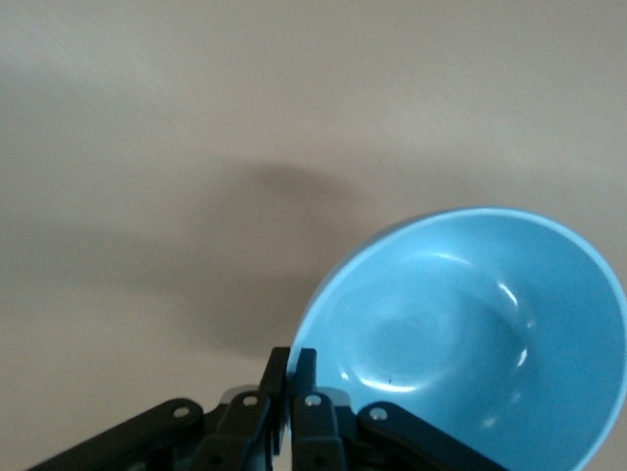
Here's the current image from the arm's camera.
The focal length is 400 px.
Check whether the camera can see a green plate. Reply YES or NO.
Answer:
NO
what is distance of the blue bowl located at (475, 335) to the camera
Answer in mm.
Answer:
188 mm
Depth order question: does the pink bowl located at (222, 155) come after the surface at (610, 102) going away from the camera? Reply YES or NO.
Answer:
This image doesn't seem to have a pink bowl in it.
